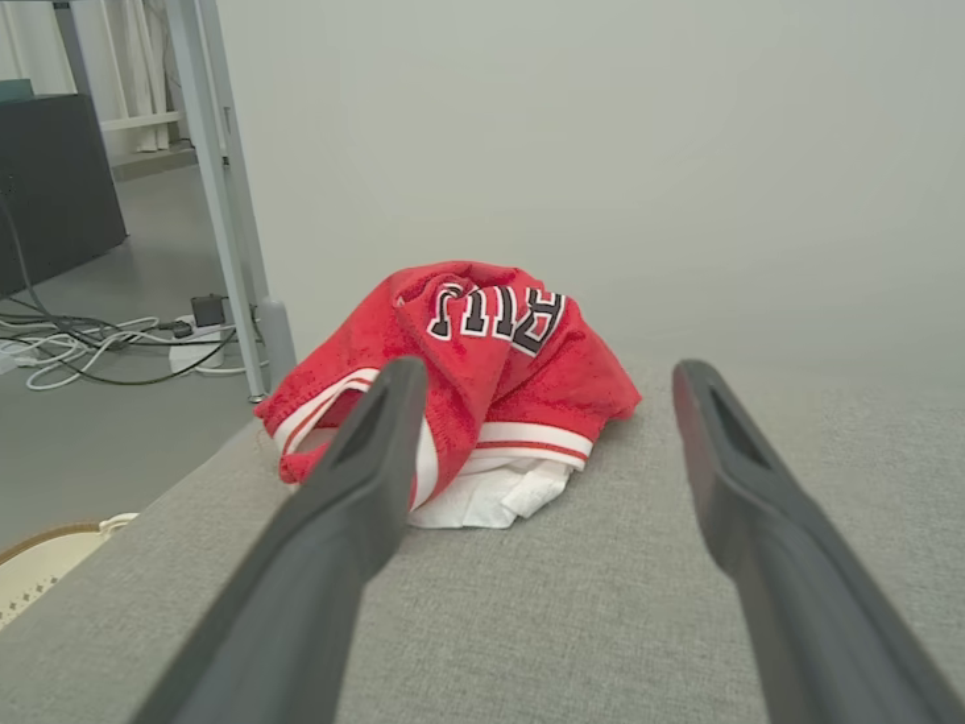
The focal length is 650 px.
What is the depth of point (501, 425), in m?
0.326
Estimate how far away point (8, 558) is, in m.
0.601
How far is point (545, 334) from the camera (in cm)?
32.9
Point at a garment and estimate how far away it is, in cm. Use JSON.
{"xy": [530, 384], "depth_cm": 33.3}
